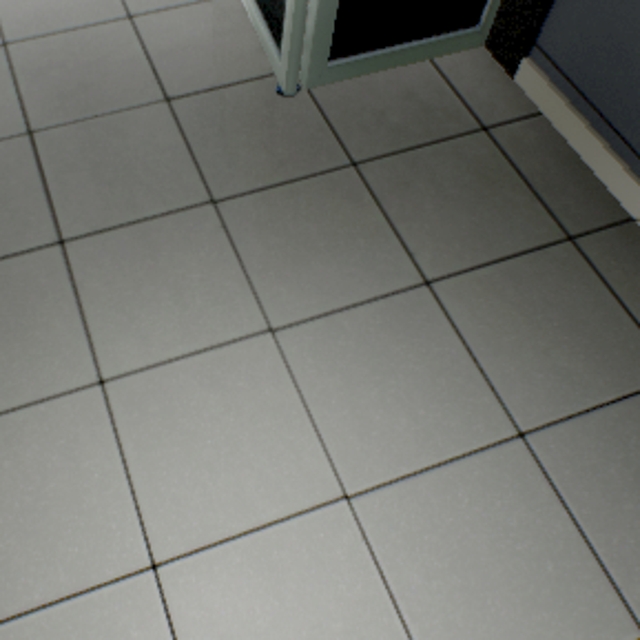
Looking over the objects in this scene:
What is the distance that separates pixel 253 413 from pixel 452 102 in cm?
140

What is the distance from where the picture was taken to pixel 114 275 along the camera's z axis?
205 cm

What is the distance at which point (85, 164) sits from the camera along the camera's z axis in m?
2.25

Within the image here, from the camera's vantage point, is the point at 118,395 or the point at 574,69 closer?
the point at 118,395

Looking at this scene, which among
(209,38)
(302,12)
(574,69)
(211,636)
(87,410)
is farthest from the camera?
(209,38)

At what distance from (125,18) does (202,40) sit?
0.34 meters

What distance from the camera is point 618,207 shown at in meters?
2.44

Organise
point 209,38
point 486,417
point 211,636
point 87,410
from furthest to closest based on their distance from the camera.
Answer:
1. point 209,38
2. point 486,417
3. point 87,410
4. point 211,636

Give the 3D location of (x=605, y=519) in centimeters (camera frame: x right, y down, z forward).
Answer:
(67, 48, 191)

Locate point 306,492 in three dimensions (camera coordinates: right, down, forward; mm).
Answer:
(-50, 425, 1827)

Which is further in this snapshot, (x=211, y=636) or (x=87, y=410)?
(x=87, y=410)

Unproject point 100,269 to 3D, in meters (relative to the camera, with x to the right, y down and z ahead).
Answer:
(-0.67, -0.16, 2.06)

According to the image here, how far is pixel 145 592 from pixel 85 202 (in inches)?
46.8

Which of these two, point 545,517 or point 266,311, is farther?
point 266,311

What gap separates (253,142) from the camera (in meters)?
2.39

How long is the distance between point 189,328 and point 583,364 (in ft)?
3.61

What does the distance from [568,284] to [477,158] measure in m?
0.53

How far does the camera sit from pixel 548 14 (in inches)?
97.2

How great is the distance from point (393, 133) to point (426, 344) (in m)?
0.82

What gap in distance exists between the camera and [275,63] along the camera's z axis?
2.51 metres

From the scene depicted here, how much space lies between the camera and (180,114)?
2417 mm

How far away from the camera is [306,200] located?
2.29 meters

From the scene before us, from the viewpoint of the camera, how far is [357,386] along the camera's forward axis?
1.99 metres
